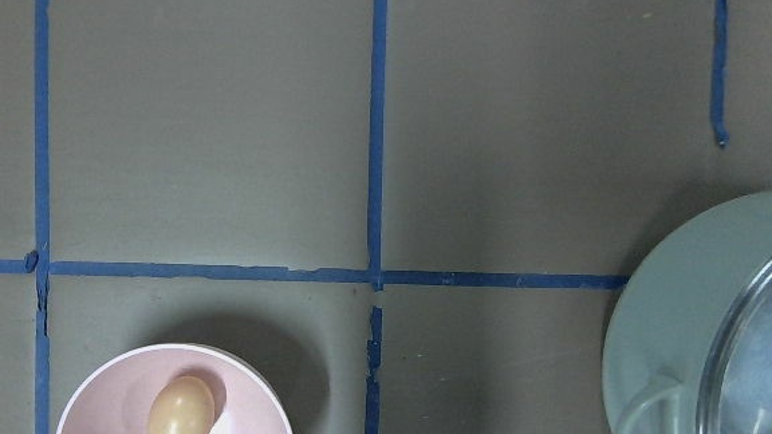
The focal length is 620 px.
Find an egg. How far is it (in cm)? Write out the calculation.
Pixel: (180, 422)
Endpoints: (151, 405), (208, 433)
Span in pixels = sqrt((208 - 151)**2 + (433 - 405)**2) = 64 px
True span ~ 4.3 cm
Distance = focal length * true span / span in pixels = 620 * 4.3 / 64 = 41.7 cm
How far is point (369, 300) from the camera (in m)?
0.45
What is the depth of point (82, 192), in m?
0.45
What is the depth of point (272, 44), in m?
0.44
